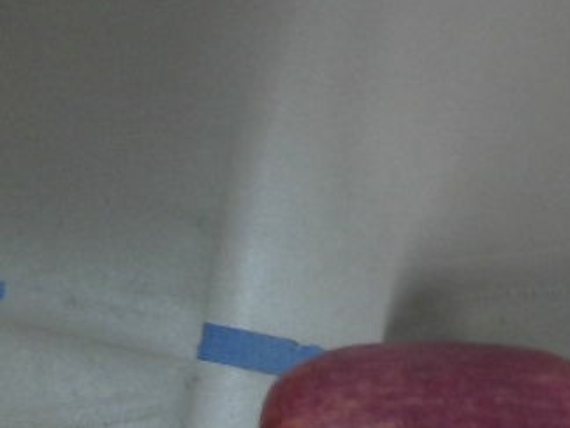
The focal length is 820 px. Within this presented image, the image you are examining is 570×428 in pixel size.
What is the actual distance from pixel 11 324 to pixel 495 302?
0.398 feet

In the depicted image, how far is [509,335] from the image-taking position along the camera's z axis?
19.2cm

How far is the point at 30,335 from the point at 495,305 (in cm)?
11.7

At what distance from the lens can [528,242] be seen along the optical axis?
18.8cm

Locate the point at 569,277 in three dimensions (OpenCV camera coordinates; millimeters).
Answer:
(67, 15, 187)

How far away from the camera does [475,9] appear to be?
0.183 m

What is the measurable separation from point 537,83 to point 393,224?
4.6cm

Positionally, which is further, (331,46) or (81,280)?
(81,280)

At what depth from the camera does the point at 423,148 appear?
18.9 centimetres

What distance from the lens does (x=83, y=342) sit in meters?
0.213

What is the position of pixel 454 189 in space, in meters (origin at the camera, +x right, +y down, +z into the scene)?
(0.040, -0.006, 0.189)

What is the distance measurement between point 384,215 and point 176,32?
2.51 inches

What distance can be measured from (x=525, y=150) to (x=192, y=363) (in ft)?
0.318

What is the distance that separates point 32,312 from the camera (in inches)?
8.44

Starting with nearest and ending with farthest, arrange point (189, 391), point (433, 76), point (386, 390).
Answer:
point (386, 390) < point (433, 76) < point (189, 391)

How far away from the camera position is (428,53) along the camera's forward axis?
0.186 metres

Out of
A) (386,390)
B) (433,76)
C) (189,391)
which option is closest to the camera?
(386,390)

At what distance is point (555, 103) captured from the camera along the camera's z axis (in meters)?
0.182

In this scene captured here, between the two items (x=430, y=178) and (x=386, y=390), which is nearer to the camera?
(x=386, y=390)

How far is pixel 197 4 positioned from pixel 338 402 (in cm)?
10.1

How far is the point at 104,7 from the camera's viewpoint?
0.199 metres

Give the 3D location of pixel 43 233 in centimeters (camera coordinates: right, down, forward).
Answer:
(-5.9, 0.5, 21.1)
